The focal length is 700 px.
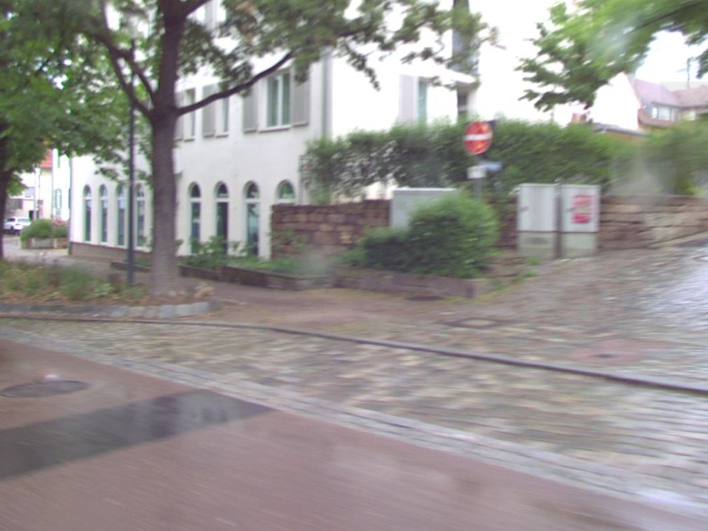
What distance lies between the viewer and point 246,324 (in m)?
10.3

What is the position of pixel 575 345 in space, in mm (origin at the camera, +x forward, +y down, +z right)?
(14417, 1610, 4638)

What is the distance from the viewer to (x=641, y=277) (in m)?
12.4

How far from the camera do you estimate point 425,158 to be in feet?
51.4

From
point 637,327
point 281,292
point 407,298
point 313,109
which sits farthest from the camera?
point 313,109

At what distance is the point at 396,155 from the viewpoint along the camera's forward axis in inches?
625

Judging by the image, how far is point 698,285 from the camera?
1104 cm

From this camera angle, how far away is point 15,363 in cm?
1405

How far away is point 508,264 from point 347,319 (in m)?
3.95

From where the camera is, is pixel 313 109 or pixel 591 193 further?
pixel 313 109

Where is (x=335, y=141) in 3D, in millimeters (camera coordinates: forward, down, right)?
(17060, -2962, -448)

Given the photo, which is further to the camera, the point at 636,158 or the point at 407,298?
the point at 636,158

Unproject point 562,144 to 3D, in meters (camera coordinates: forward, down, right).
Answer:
(15.28, -2.64, 4.70)

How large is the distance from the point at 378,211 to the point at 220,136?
8146 mm

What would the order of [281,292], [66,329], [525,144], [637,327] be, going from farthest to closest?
[525,144] → [281,292] → [66,329] → [637,327]

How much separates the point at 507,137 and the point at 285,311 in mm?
6822

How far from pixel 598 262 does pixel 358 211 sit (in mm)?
5319

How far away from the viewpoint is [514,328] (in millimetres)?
8809

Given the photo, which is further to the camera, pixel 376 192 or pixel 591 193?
pixel 376 192

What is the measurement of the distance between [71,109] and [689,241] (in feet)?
51.8

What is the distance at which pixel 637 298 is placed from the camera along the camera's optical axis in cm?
1072

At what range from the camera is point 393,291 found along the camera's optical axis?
44.6 feet

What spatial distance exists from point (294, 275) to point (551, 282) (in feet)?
16.8
